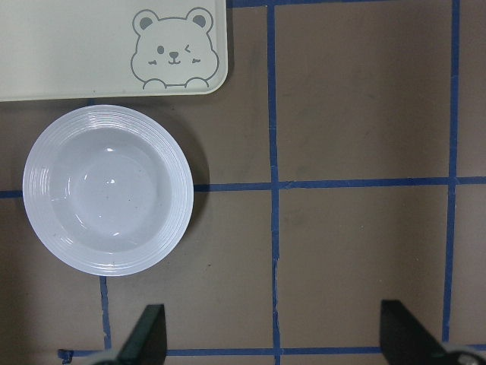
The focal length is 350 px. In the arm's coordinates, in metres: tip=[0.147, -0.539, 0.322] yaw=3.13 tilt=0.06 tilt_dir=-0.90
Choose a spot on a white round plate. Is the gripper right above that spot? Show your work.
White round plate: pixel (108, 190)
Spot straight below the gripper: (263, 213)
Offset right in the picture ≈ -0.209 m
Offset up in the picture ≈ 0.037 m
Picture right, in the arm's axes = (cos(yaw), sin(yaw)) = (cos(3.13), sin(3.13)) = (-1.000, 0.012)
Picture up, in the arm's axes = (-sin(yaw), cos(yaw)) = (-0.012, -1.000)
Move = offset right × picture right + offset up × picture up = -0.209 × (-1.000, 0.012) + 0.037 × (-0.012, -1.000) = (0.209, -0.040) m
Target = tip + move = (0.147, -0.539) + (0.209, -0.040) = (0.356, -0.579) m
Distance to move = √(0.209² + (-0.040)²) = 0.213 m
Lined up (within 0.02 m)? 0.213 ≥ 0.02, so no
